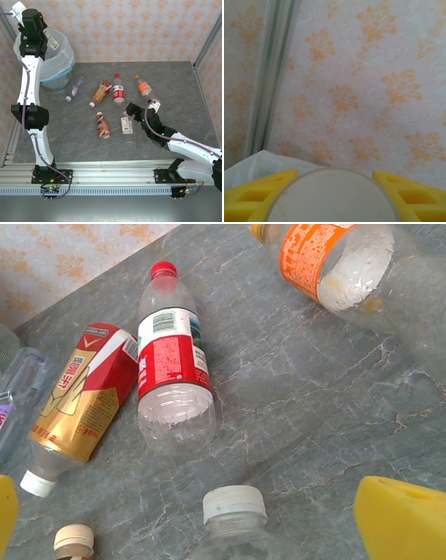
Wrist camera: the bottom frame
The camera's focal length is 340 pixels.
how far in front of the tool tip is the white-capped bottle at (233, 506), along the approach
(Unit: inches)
3.2in
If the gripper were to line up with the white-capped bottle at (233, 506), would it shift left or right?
right
